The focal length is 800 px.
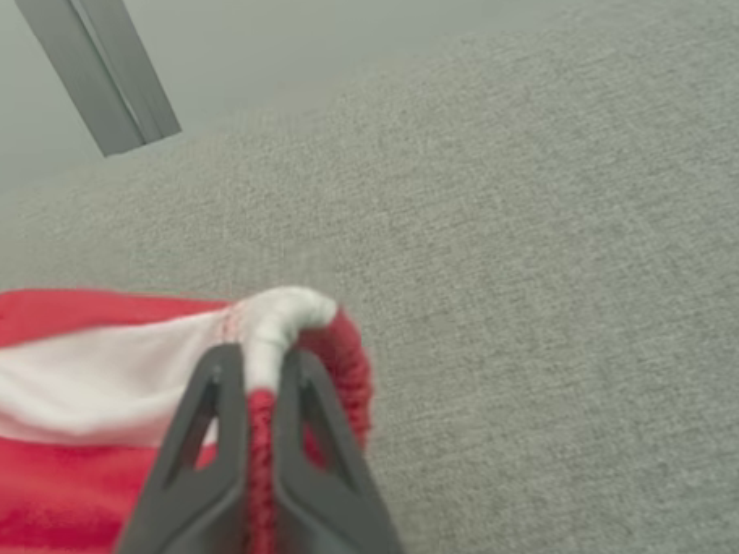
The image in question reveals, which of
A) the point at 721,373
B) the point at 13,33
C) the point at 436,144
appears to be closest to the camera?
the point at 721,373

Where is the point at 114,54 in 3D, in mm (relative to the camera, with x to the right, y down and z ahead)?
(-204, -180, 623)

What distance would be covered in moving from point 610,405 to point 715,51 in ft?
0.496

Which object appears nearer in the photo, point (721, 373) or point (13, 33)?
point (721, 373)

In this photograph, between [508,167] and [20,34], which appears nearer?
[508,167]

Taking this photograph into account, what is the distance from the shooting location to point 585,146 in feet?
0.818

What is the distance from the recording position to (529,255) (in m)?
0.217

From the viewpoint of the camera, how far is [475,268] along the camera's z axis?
217 mm

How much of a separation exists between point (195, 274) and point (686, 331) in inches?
5.40

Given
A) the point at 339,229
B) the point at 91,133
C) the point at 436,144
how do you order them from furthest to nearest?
1. the point at 91,133
2. the point at 436,144
3. the point at 339,229

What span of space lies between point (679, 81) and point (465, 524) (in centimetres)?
16.9

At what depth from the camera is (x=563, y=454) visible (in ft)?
0.553

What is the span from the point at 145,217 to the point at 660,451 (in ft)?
0.640

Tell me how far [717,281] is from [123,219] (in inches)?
7.82

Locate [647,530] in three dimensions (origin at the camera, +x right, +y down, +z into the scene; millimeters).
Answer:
(50, 46, 153)

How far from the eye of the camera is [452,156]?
26.5 cm

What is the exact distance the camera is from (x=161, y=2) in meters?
0.602

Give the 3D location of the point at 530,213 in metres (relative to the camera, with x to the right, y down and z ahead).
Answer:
(0.043, -0.017, 0.231)

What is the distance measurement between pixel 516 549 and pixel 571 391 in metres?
0.040

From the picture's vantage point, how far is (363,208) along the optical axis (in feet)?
0.833

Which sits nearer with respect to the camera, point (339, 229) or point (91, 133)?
point (339, 229)

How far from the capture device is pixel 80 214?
0.311 m

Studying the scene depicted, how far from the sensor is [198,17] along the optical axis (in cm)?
61.4
